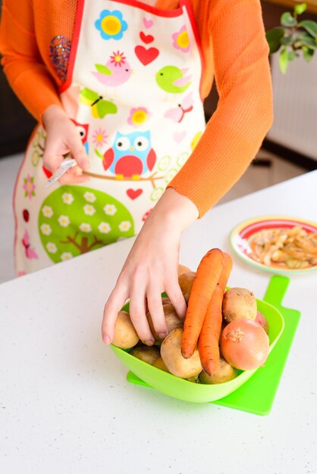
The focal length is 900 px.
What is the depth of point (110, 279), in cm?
166.1
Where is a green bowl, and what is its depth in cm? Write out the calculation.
Pixel: (193, 388)
Opposite edges: (149, 385), (283, 328)
Apparent size = sqrt((283 - 149)**2 + (385 - 328)**2) = 146 px
Physical size ~ 20.9 cm
Distance = focal length * physical size / apparent size = 900 * 20.9 / 146 = 128.8 cm
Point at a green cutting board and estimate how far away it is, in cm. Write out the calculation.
Pixel: (274, 364)
Opposite edges: (233, 406), (289, 279)
Apparent size = sqrt((289 - 233)**2 + (406 - 279)**2) = 139 px
Physical size ~ 21.3 cm
Distance = focal length * physical size / apparent size = 900 * 21.3 / 139 = 137.9 cm
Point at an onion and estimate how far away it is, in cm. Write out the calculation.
Pixel: (244, 344)
Opposite edges: (232, 321), (257, 366)
Apparent size = sqrt((257 - 232)**2 + (366 - 321)**2) = 51 px
Physical size ~ 7.3 cm
Distance = focal length * physical size / apparent size = 900 * 7.3 / 51 = 128.8 cm
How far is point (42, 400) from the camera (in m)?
1.364
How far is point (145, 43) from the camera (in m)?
1.793
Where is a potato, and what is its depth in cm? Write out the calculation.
Pixel: (177, 357)
Opposite edges: (167, 336), (192, 376)
Apparent size = sqrt((192 - 167)**2 + (376 - 336)**2) = 47 px
Physical size ~ 6.7 cm
Distance = focal length * physical size / apparent size = 900 * 6.7 / 47 = 128.3 cm
